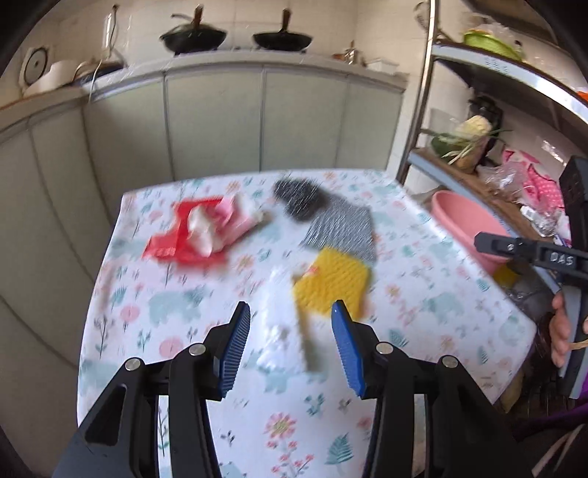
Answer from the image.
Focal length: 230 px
Is the dark steel scourer at (x=298, y=197) farther from the camera than the metal shelf rack at (x=450, y=181), or is it the other way around?
(A) the metal shelf rack
(B) the dark steel scourer
(A) the metal shelf rack
From this vantage point, how far off is the grey knitted cloth at (x=342, y=230)?
(A) 89.7 centimetres
(B) 28.7 centimetres
(C) 50.7 centimetres
(B) 28.7 centimetres
farther from camera: the point at (x=366, y=374) than the point at (x=315, y=296)?
(A) No
(B) Yes
(A) No
Tell me the distance between the camera and the point at (x=243, y=85).
(A) 313.9 centimetres
(B) 71.0 centimetres
(C) 149.3 centimetres
(D) 659.8 centimetres
(B) 71.0 centimetres
Give me the depth of the point at (x=203, y=105).
(A) 39.7 centimetres
(B) 22.2 centimetres
(C) 12.4 centimetres
(D) 71.0 centimetres
(D) 71.0 centimetres
